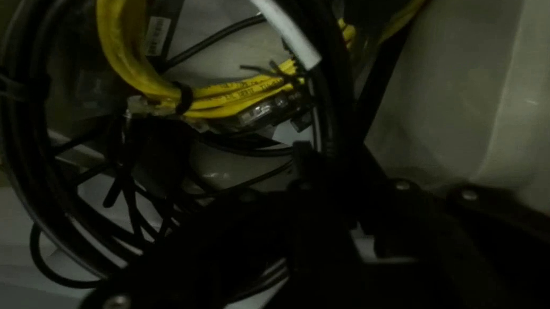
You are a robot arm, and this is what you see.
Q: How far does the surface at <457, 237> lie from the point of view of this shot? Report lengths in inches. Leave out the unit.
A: 3.7
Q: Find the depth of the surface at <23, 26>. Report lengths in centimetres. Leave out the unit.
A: 12.3
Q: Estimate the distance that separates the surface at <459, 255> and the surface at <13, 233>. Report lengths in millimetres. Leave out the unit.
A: 375
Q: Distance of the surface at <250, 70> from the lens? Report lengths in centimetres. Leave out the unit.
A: 23.2
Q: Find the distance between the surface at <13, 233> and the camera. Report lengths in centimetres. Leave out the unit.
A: 34.1
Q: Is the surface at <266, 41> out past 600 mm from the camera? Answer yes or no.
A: No.
